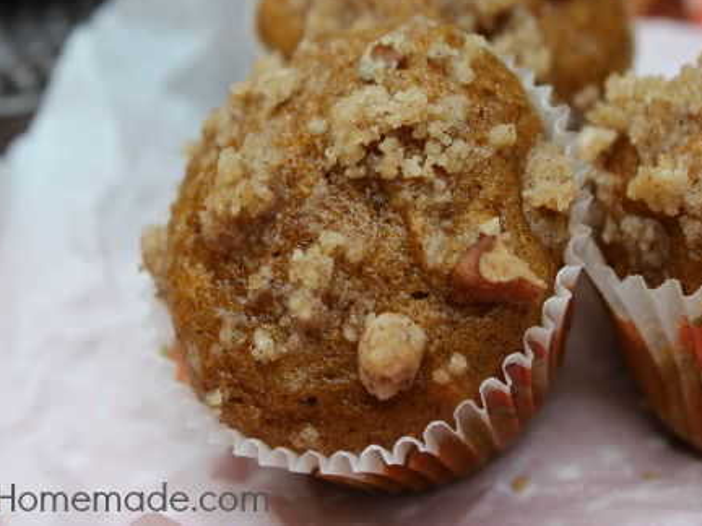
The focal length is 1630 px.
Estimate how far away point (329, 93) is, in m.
0.234
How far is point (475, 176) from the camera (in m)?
0.227
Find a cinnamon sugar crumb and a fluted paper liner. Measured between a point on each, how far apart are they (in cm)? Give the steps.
Cinnamon sugar crumb: pixel (390, 354), depth ≈ 21.7 cm
Fluted paper liner: pixel (468, 416), depth ≈ 23.1 cm
Gap in the image plane ≈ 1.5 cm
Depth gap = 23.1 - 21.7 = 1.4 cm
Distance = √(gap in the image plane² + depth gap²) = √(1.5² + 1.4²) = 2.1 cm
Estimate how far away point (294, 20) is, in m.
0.283
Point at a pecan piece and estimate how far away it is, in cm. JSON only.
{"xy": [493, 275], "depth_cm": 21.7}
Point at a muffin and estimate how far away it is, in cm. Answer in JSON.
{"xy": [374, 255], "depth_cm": 22.5}
